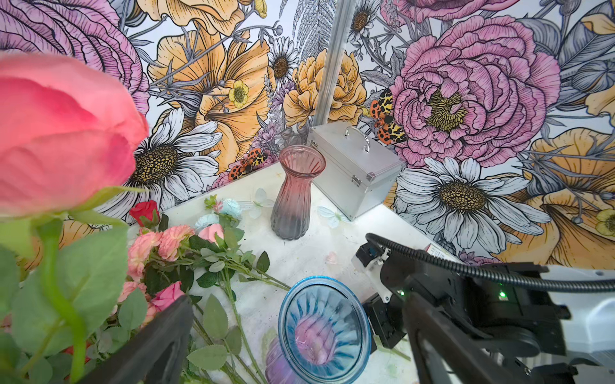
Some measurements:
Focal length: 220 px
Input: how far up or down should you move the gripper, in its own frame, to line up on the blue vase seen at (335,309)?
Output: 16.3 centimetres down
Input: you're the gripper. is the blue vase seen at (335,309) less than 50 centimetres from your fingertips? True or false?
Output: true
